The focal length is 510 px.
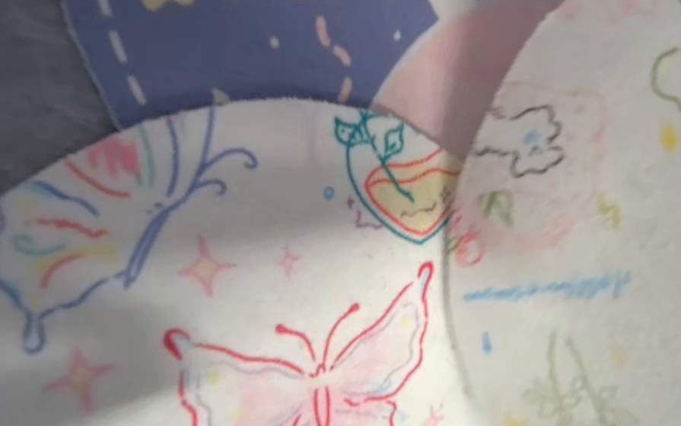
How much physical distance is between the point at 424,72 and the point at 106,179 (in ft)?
0.245

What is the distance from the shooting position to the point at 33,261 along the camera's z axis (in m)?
0.101

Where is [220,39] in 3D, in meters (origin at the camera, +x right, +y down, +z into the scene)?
(-0.024, -0.033, 0.105)

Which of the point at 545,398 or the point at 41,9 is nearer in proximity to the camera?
the point at 41,9

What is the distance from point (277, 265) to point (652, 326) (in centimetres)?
8.4

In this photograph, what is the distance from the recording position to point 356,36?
116 millimetres

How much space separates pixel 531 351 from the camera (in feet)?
0.409

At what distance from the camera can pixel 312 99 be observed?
0.381ft

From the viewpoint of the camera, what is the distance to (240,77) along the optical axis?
108 mm

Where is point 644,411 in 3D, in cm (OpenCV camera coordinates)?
(6.6, 4.0, 10.6)

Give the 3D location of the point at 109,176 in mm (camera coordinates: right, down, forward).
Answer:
(-43, -7, 101)

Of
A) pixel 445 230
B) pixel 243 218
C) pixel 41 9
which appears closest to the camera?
pixel 41 9

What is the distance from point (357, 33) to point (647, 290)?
0.275 feet

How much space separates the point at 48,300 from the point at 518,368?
0.104m

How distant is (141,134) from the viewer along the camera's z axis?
0.333 feet

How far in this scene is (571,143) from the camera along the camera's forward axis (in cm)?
11.3

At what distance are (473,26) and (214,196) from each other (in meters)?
0.077

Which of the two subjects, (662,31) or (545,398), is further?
(545,398)

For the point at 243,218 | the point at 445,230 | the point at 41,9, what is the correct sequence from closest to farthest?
the point at 41,9, the point at 243,218, the point at 445,230

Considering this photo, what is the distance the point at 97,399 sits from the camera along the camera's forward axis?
0.112 m

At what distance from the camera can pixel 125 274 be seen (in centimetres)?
10.8

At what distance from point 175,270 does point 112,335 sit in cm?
1.6
